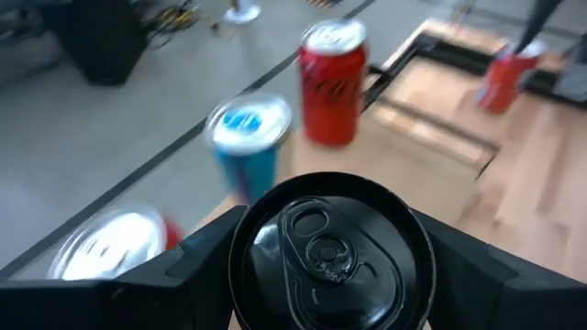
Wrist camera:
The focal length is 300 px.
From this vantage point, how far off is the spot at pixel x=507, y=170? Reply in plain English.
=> The spot at pixel x=507, y=170 lies at roughly 0.485 m from the camera.
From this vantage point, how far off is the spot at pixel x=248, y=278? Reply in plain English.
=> The spot at pixel x=248, y=278 lies at roughly 0.083 m from the camera.
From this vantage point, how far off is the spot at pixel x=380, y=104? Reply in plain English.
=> The spot at pixel x=380, y=104 lies at roughly 0.598 m from the camera.
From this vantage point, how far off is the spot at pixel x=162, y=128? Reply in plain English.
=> The spot at pixel x=162, y=128 lies at roughly 1.775 m from the camera.
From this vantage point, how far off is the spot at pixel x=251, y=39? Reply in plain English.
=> The spot at pixel x=251, y=39 lies at roughly 2.322 m from the camera.
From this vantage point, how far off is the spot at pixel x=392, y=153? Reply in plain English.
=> The spot at pixel x=392, y=153 lies at roughly 0.333 m from the camera.
